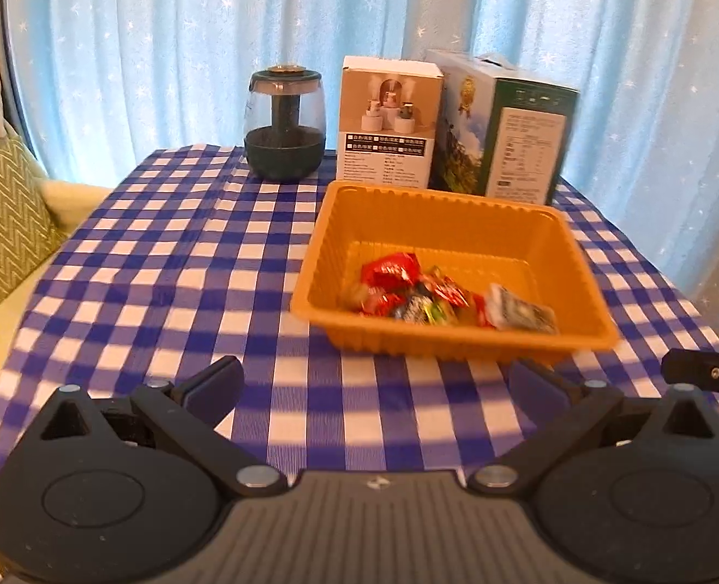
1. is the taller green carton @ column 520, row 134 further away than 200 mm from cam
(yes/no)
Yes
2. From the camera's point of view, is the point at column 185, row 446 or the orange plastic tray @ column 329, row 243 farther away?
The orange plastic tray @ column 329, row 243 is further.
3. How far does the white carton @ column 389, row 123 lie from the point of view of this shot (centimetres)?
About 50 cm from the camera.
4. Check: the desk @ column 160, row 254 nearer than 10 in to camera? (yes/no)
No
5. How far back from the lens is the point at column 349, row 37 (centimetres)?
Roughly 72 cm from the viewpoint.
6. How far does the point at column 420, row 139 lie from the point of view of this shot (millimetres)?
It's 518 mm away.
